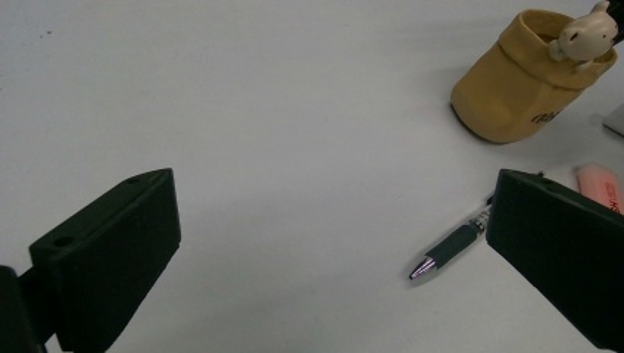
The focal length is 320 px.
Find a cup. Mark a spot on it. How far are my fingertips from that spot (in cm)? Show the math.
Where the fingertips would meet: at (340, 194), depth ~ 11.2 cm
Cup: at (515, 94), depth ~ 22.2 cm
Forward = object depth - fingertip depth = 22.2 - 11.2 = 11.0 cm
Right of the fingertips ~ 13.3 cm
Down from the fingertips ~ -6.4 cm
Total distance = sqrt(forward**2 + right**2 + down**2) = sqrt(11.0**2 + 13.3**2 + (-6.4)**2) = 18.4 cm
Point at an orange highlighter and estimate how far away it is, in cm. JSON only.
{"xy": [599, 183], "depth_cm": 23.4}
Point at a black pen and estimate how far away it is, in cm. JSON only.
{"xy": [449, 249], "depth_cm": 18.3}
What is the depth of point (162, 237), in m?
0.082
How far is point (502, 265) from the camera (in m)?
0.195
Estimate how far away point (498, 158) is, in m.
0.247
